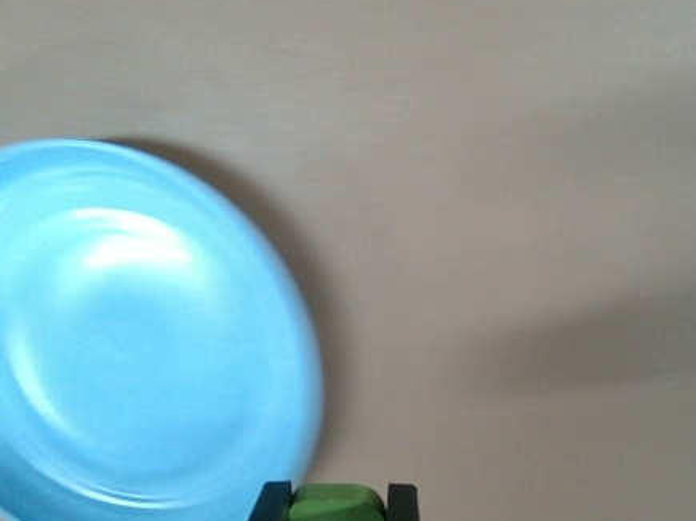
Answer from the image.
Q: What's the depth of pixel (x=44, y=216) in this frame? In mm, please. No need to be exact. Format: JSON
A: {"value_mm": 287}
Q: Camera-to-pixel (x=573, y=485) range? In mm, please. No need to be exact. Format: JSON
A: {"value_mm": 271}
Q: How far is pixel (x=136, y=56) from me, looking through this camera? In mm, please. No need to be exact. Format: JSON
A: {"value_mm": 271}
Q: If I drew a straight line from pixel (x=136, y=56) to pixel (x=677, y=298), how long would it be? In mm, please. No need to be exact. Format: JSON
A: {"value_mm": 247}
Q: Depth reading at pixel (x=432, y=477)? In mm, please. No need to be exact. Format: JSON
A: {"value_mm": 283}
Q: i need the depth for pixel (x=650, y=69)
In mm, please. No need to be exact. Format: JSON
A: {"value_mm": 235}
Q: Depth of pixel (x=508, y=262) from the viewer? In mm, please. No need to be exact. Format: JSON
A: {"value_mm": 258}
